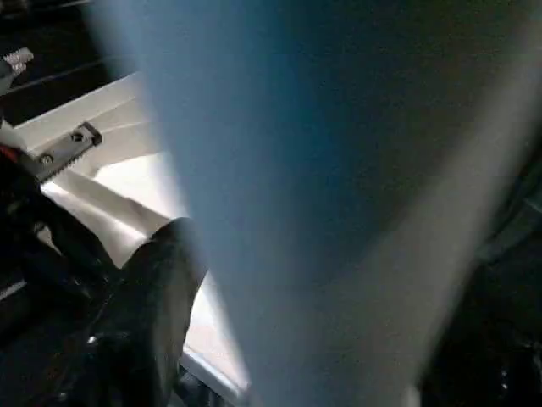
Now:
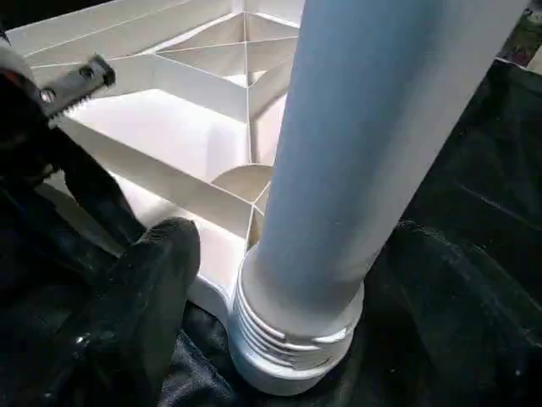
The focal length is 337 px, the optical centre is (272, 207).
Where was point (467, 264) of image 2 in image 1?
on the gripper
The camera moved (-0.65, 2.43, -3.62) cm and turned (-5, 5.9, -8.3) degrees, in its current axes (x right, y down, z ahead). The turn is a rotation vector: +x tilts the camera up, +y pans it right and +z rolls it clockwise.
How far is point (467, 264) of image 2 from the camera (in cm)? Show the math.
In image 1: it moves with the camera, so can't triangulate
Depth by eye ~ 7.3 cm
